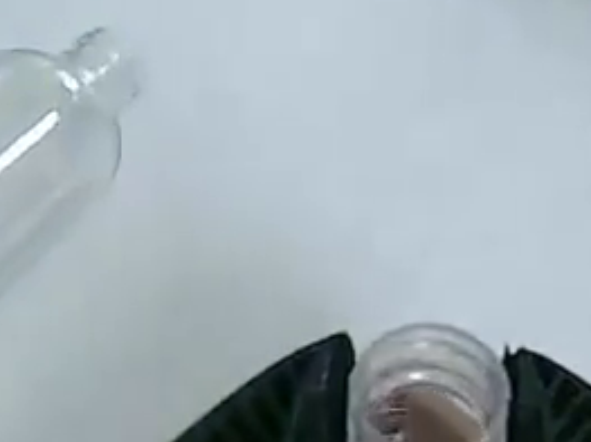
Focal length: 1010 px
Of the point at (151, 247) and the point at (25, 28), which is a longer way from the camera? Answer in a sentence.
The point at (25, 28) is the more distant one.

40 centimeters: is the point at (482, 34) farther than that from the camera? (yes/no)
no

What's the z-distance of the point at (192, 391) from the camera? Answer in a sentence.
It's roughly 24.4 centimeters from the lens.

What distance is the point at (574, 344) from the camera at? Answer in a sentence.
Its depth is about 24.6 centimeters.

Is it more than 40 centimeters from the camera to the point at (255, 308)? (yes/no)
no

